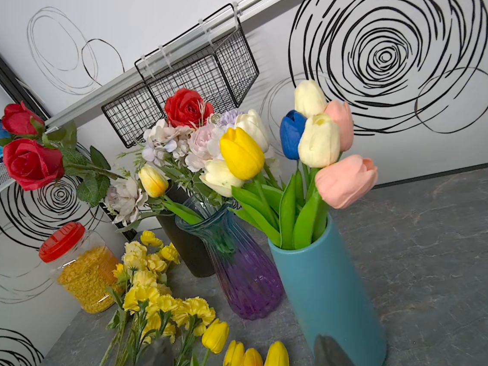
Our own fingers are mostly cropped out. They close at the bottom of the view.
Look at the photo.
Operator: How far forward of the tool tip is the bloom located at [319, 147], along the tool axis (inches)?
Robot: 6.4 inches
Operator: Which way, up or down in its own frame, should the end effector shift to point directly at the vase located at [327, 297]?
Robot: Down
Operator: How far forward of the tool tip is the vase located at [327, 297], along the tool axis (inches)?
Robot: 6.3 inches
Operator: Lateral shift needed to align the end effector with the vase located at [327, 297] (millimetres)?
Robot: Right 87 millimetres
